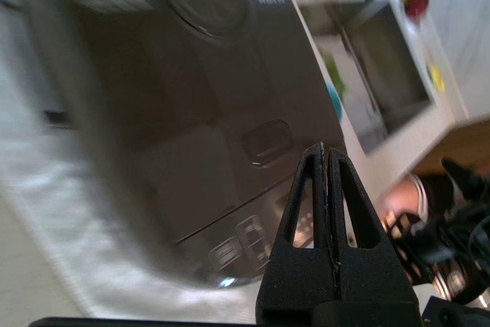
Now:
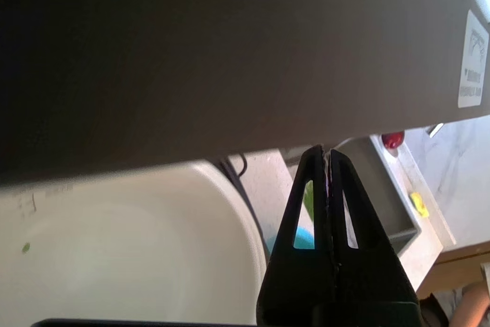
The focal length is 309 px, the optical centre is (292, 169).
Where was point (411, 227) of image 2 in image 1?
[426, 99]
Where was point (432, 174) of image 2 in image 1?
[453, 46]
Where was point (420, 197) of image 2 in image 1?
[438, 70]
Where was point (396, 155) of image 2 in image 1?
[418, 26]
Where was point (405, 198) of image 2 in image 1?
[423, 72]
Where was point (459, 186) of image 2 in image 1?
[479, 57]
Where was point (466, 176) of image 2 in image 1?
[488, 46]
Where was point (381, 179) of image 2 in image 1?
[400, 52]
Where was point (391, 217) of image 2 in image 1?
[406, 90]
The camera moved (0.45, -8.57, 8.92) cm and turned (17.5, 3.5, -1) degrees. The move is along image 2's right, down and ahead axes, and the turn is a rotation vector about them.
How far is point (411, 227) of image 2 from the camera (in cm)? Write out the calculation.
Match in image 1: (426, 99)
Lens distortion: small
Without the rotation = (426, 99) rotated by (-17.5, -3.5, 1) degrees = (402, 197)
Parallax in y = 197 - 227 = -30 px
Pixels from centre = 197 - 169 = 28 px
Depth = (focal length * move down - pixels from centre * move ahead) / parallax = (309 * (-8.57) - 28 * 8.92) / (-30) = (-2648.13 - 249.76) / (-30) = -2897.89 / (-30) = 96.6 cm
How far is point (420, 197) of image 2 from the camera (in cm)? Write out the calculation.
Match in image 1: (438, 70)
Lens distortion: small
Without the rotation = (438, 70) rotated by (-17.5, -3.5, 1) degrees = (410, 171)
Parallax in y = 171 - 197 = -26 px
Pixels from centre = 171 - 169 = 2 px
Depth = (focal length * move down - pixels from centre * move ahead) / parallax = (309 * (-8.57) - 2 * 8.92) / (-26) = (-2648.13 - 17.84) / (-26) = -2665.97 / (-26) = 102.5 cm
